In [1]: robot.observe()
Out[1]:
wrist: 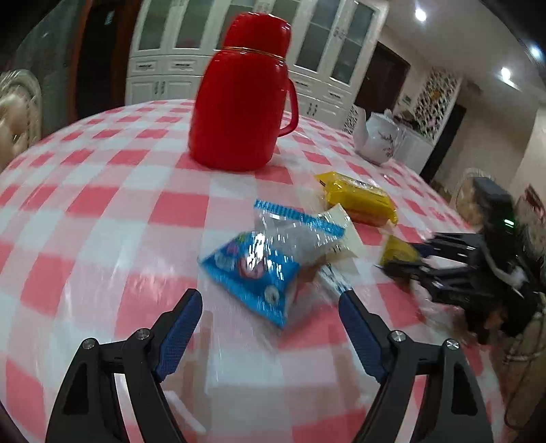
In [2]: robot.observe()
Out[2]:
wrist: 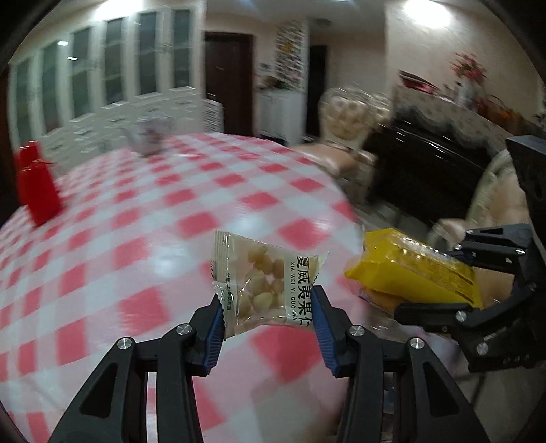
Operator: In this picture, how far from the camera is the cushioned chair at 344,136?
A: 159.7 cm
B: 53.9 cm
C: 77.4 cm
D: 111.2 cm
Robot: A
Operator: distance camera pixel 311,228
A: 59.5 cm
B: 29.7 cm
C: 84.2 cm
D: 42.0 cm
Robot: B
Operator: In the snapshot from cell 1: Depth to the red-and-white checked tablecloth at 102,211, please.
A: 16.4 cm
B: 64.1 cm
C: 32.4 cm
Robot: A
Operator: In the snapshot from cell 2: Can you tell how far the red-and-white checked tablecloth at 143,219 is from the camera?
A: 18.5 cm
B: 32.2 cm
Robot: B
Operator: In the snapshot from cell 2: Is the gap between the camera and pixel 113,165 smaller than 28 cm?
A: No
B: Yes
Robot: A
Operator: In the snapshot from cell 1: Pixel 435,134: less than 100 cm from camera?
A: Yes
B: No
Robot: B
